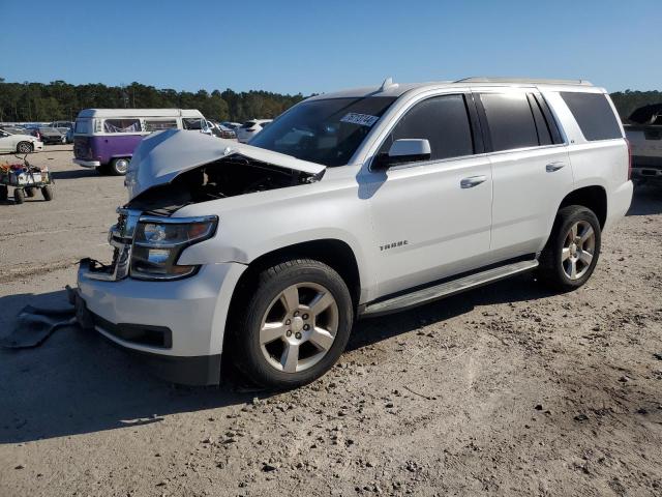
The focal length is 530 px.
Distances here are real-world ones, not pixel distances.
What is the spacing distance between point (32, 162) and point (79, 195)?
1402 centimetres

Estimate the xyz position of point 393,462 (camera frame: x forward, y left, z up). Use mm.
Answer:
(2754, -322, -1100)

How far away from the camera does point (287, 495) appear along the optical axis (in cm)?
253

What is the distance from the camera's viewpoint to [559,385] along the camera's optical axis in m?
3.53

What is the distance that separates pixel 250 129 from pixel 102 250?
1636cm

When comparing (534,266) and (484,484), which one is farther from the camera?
(534,266)

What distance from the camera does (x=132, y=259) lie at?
316cm

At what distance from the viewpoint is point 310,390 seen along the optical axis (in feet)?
11.5

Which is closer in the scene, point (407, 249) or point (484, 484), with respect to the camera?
point (484, 484)

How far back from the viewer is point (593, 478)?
103 inches

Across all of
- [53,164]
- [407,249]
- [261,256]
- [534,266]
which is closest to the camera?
[261,256]

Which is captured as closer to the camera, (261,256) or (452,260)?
(261,256)

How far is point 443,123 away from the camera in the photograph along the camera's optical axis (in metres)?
4.17

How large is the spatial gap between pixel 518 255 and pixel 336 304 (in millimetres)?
2077

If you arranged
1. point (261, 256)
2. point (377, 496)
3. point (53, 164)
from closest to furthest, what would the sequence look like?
point (377, 496), point (261, 256), point (53, 164)

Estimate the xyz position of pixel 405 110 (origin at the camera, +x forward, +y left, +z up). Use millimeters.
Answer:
(3943, -553, 1018)

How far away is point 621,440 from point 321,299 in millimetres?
1875

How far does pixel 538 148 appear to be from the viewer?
4738 mm

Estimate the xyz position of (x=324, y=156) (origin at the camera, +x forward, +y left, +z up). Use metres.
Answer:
(3.89, 0.05, 0.67)

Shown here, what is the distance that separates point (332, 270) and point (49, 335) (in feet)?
7.92

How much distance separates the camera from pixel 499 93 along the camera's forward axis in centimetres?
462

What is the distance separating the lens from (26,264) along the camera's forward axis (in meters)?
6.47

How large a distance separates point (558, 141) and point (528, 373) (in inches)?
91.8
